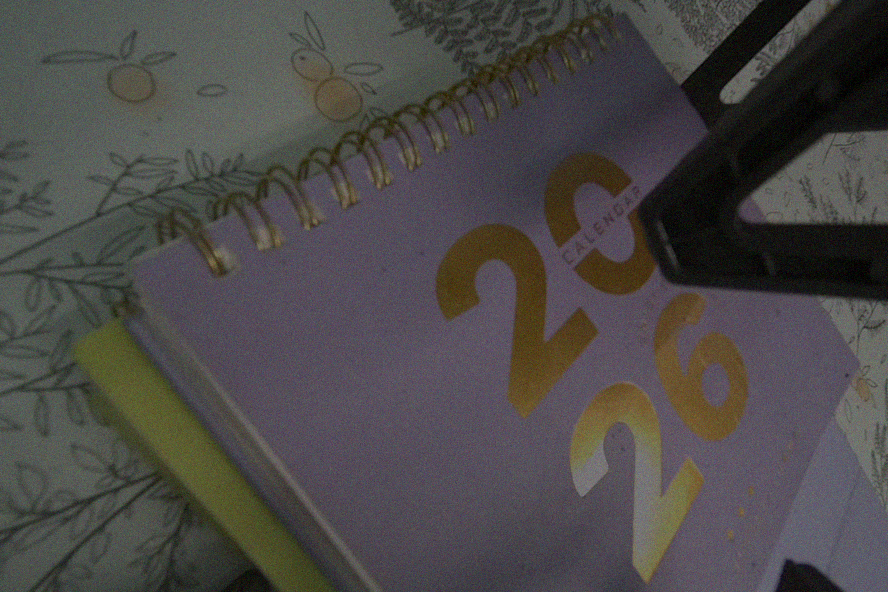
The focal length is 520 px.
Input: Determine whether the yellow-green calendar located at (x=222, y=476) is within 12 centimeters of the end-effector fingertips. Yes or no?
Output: Yes
